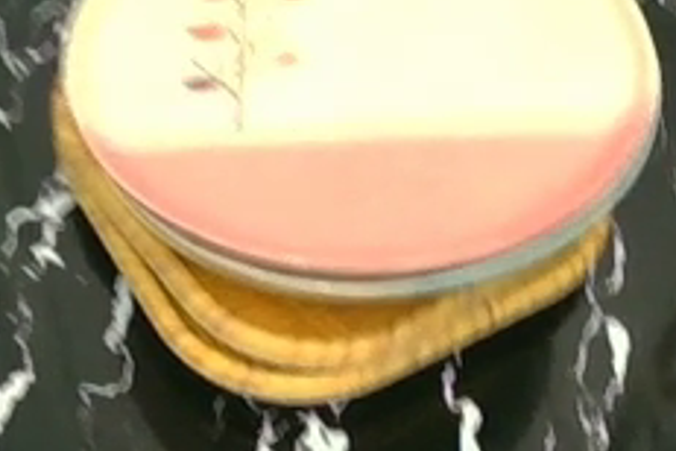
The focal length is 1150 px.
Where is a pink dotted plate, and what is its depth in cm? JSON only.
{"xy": [355, 71], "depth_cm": 40.9}
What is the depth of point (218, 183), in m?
0.38
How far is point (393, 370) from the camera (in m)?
0.42
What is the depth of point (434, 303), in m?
0.41
